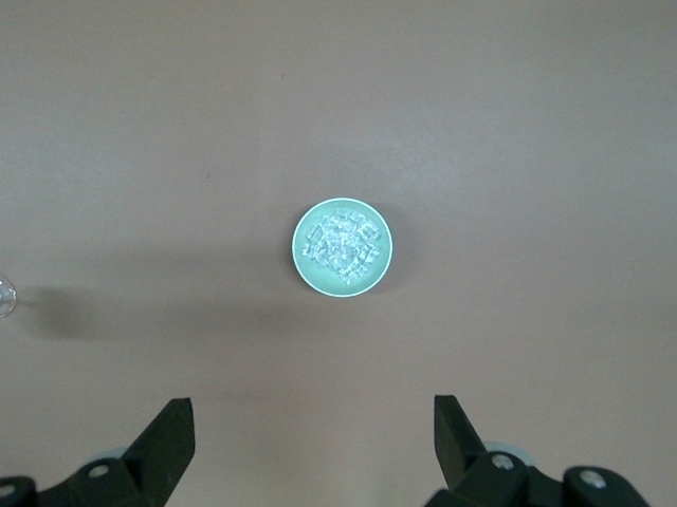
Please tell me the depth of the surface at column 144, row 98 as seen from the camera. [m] 0.57 meters
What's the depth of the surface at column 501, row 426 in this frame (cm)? 64 centimeters
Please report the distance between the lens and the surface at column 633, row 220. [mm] 598 millimeters
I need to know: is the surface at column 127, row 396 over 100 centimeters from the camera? nope
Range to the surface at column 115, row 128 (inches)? 23 inches
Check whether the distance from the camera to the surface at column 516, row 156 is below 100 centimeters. yep
